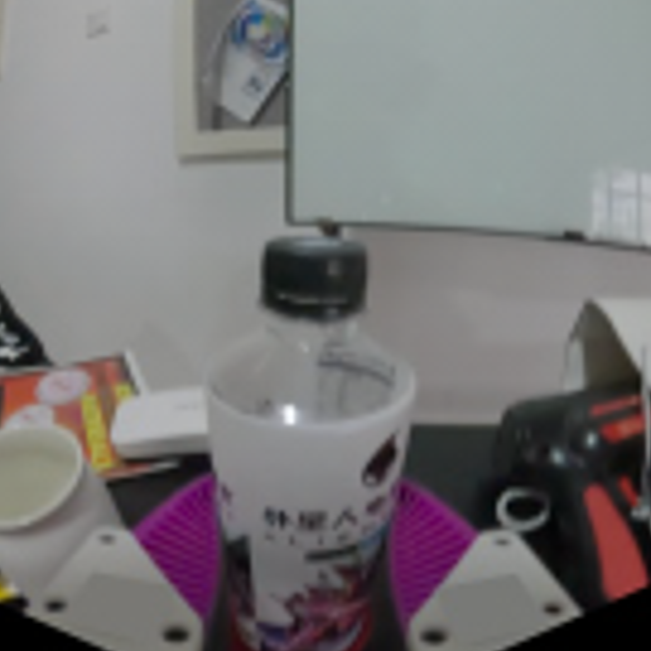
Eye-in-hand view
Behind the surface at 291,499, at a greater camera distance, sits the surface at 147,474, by 18.7cm.
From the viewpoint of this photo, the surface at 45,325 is 122.5cm away.
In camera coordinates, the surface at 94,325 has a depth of 120.2cm.
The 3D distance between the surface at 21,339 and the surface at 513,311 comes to 110.3cm.
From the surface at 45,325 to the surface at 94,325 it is 22.8cm.
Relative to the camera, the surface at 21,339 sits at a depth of 54.1cm.
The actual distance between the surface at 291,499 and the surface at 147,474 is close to 23.6cm.
